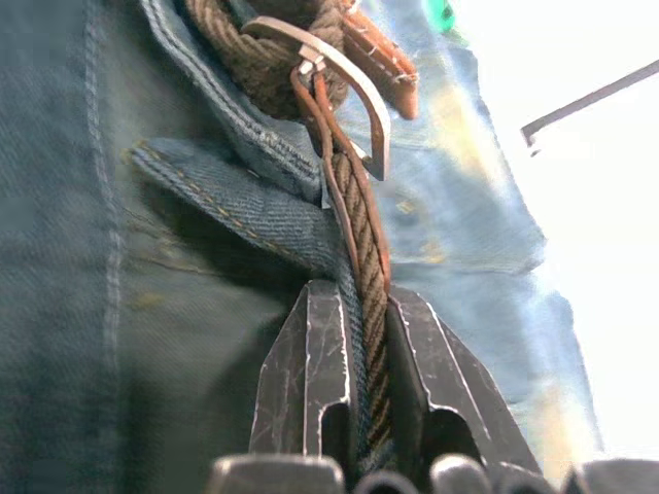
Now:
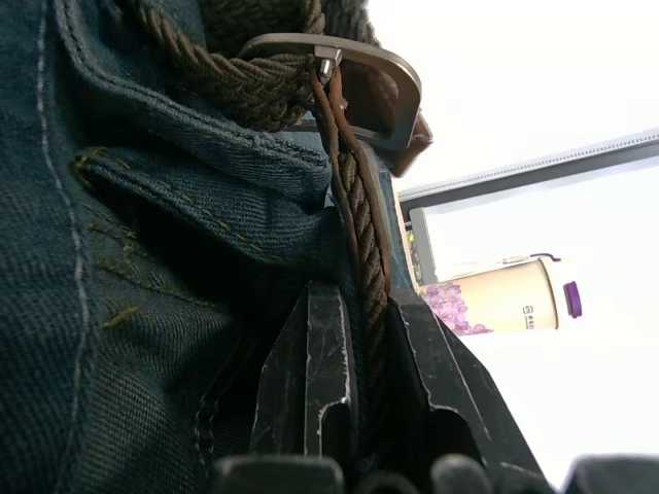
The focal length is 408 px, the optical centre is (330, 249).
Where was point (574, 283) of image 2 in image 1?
out of view
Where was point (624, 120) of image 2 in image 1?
out of view
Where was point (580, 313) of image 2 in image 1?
out of view
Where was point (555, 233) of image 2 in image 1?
out of view
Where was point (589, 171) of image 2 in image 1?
out of view
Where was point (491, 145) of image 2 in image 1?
[631, 21]
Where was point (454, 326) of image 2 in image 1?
[601, 250]
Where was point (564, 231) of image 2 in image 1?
out of view
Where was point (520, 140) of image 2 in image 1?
out of view
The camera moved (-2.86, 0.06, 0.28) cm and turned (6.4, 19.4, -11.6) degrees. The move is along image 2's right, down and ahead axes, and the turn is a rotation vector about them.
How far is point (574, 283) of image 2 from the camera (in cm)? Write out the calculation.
In image 1: out of view, so can't triangulate
Depth ~ 44.8 cm
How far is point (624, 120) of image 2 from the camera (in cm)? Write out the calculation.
In image 1: out of view, so can't triangulate
Depth ~ 73.1 cm
